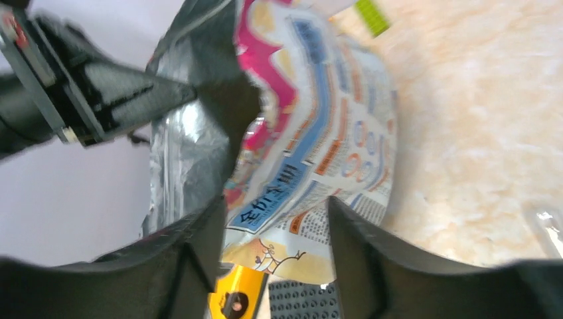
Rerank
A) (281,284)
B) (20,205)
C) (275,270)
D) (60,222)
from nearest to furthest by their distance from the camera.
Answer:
1. (275,270)
2. (281,284)
3. (20,205)
4. (60,222)

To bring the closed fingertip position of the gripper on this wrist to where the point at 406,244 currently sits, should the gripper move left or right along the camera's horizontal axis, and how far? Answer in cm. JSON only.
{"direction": "right", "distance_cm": 4.2}

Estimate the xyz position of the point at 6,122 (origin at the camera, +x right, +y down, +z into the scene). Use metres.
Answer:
(-0.209, -0.030, 0.216)

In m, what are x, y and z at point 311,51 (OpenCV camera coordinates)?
(0.023, -0.086, 0.223)

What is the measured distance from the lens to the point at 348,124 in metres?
0.26

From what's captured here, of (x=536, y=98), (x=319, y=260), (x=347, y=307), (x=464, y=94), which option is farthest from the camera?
(x=464, y=94)

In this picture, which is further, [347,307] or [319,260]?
[319,260]

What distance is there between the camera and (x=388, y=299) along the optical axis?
2.52 inches

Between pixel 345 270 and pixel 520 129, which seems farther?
pixel 520 129

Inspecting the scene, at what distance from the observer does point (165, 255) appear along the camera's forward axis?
0.245 feet

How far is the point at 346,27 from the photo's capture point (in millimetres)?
565

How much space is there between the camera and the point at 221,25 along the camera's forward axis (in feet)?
0.71

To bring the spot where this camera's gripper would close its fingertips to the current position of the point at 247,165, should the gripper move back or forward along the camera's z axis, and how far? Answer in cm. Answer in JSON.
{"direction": "forward", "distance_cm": 3.9}

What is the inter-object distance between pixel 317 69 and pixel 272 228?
5.91 inches

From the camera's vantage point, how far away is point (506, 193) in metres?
0.34

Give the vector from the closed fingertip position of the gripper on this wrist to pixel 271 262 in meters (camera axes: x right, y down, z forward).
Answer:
(-0.005, 0.076, 0.126)

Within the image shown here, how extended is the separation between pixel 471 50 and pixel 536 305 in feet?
1.57

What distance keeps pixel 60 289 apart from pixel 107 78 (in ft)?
0.78

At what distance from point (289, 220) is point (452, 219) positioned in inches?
8.89

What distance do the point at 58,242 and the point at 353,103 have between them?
78.1 cm

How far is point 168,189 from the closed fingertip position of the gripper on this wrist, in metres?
0.12

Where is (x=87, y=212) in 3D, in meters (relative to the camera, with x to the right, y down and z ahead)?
(-0.511, 0.134, 0.746)

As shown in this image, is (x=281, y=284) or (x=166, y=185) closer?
(x=166, y=185)

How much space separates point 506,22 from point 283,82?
1.263 ft

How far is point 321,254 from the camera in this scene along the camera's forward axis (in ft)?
0.99

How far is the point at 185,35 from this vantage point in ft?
0.75

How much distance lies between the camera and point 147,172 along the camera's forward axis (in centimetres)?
90.0
